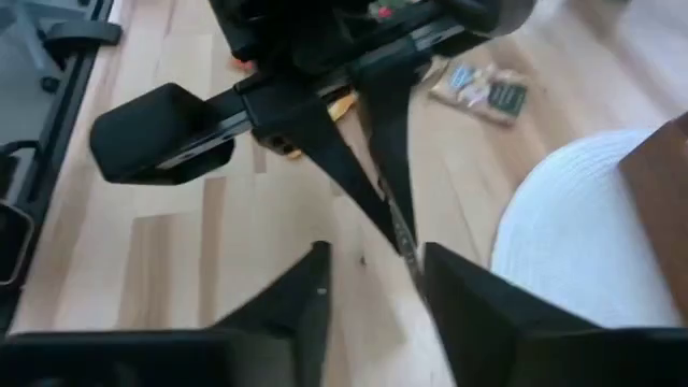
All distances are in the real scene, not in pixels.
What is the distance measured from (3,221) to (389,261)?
0.217 metres

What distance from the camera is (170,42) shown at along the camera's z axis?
0.316 meters

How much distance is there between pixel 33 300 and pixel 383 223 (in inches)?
7.94

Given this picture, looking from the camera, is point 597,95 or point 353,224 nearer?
point 353,224

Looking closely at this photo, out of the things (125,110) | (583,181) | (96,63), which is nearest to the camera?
(125,110)

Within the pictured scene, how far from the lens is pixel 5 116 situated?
0.255 m

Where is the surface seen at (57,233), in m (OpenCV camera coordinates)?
(-0.179, 0.024, 0.214)

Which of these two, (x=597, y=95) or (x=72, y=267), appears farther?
(x=597, y=95)

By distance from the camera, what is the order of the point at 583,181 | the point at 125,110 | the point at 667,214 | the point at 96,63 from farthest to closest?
the point at 96,63, the point at 583,181, the point at 667,214, the point at 125,110

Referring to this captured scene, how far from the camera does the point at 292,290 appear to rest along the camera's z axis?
7.3cm

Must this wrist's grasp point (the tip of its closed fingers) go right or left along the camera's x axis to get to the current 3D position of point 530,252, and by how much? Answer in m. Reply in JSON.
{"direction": "right", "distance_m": 0.111}

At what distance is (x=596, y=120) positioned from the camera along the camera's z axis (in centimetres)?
29.9

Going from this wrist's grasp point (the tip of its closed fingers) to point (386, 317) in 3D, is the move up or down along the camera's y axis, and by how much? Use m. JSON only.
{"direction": "down", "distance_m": 0.052}

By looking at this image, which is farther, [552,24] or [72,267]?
[552,24]

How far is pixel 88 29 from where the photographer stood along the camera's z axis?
0.305m

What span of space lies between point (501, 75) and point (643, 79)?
0.146 metres

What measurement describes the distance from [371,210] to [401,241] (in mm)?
19

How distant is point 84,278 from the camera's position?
0.201 metres

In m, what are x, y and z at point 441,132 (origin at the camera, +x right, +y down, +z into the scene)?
(0.077, -0.050, 0.280)

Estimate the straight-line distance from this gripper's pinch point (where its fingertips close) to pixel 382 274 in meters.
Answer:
0.110

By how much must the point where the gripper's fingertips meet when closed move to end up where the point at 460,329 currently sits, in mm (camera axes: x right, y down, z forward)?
(16, 12, -30)

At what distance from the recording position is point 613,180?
26.4 cm

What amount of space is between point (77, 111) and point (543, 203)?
356 mm

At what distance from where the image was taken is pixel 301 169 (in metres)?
0.252

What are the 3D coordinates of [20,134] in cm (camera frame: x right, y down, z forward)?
(-23.3, -4.3, 24.9)

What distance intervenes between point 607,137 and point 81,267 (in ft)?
1.295

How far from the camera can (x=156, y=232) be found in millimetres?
219
